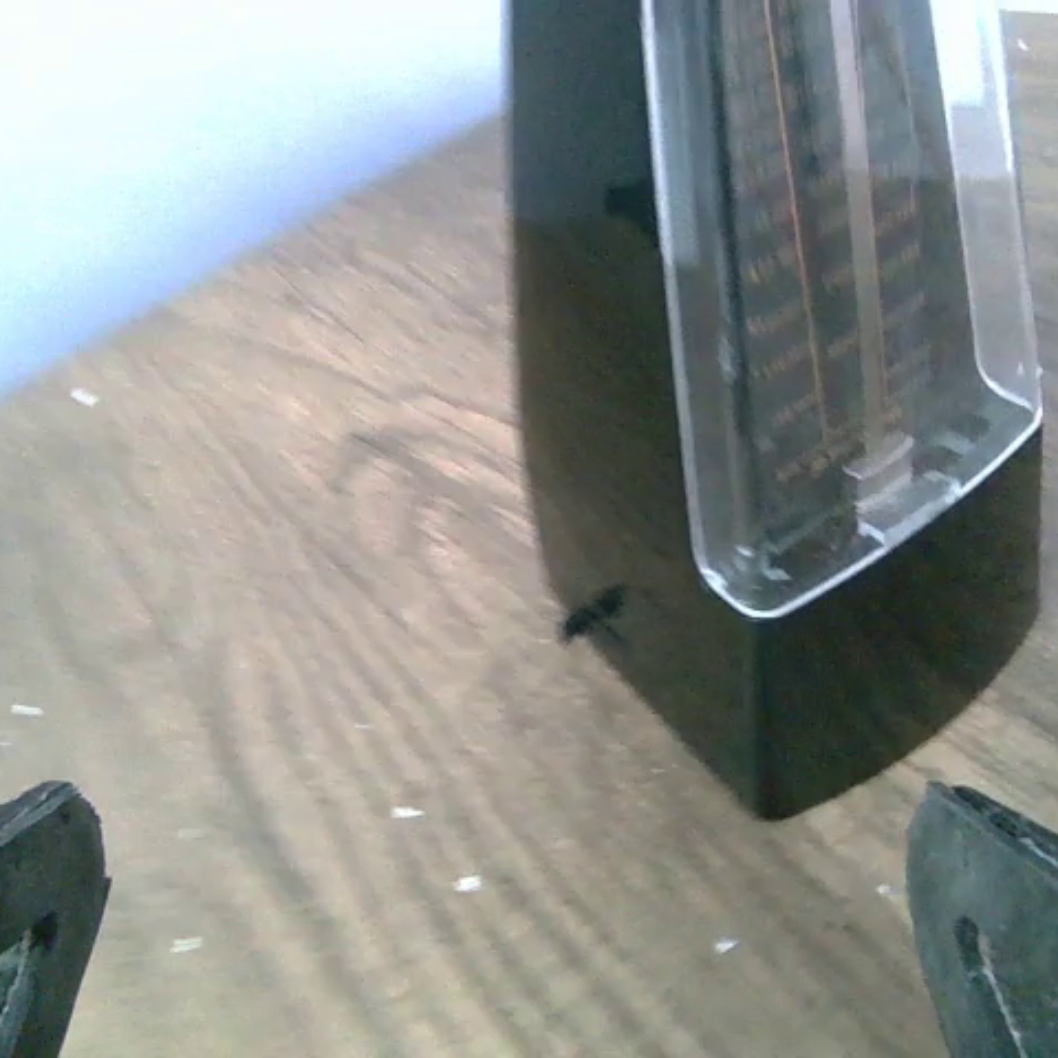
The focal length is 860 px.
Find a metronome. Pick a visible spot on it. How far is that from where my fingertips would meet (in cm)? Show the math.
Where the fingertips would meet: at (506, 839), depth ≈ 9.5 cm
Metronome: at (776, 353), depth ≈ 14.5 cm
Forward = object depth - fingertip depth = 14.5 - 9.5 = 5.0 cm
Right of the fingertips ≈ 4.7 cm
Down from the fingertips ≈ -6.4 cm
Distance = √(forward² + right² + down²) = √(5.0² + 4.7² + (-6.4)²) = 9.4 cm
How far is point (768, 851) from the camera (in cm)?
19.2
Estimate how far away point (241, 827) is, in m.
0.232
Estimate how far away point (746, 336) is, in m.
0.140
